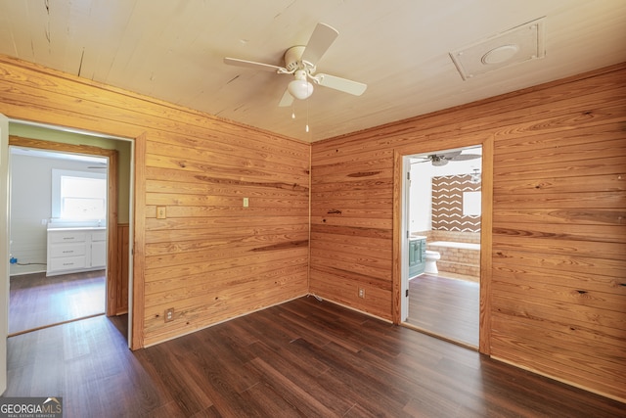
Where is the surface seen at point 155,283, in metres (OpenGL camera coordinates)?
(-1.59, -0.75, -2.55)

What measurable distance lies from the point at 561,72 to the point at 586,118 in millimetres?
407

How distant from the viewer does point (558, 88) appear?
2.09 metres

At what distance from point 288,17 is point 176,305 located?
9.18 feet

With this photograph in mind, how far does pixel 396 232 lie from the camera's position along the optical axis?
3086 mm

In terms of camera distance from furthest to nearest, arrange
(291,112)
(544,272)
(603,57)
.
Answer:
(291,112) > (544,272) > (603,57)

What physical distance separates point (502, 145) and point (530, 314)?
1516mm

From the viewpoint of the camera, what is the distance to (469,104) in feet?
8.30

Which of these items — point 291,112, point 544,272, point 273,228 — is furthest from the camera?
point 273,228

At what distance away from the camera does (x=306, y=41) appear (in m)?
1.63

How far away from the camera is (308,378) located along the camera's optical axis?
82.4 inches

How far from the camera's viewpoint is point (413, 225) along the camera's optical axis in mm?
6215

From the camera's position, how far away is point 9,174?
198 cm

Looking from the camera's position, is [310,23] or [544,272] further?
[544,272]

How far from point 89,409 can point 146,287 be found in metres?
0.98

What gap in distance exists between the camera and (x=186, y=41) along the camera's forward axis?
5.41 feet

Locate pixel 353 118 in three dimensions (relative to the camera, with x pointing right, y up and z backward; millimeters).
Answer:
(482, 1069, -3010)

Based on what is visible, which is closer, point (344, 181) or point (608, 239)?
point (608, 239)

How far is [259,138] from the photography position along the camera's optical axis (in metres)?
3.41

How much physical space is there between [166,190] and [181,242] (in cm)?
57

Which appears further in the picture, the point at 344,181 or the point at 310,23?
the point at 344,181

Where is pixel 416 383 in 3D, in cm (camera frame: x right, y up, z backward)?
(83, -141, -205)

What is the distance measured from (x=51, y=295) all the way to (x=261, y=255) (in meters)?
3.37
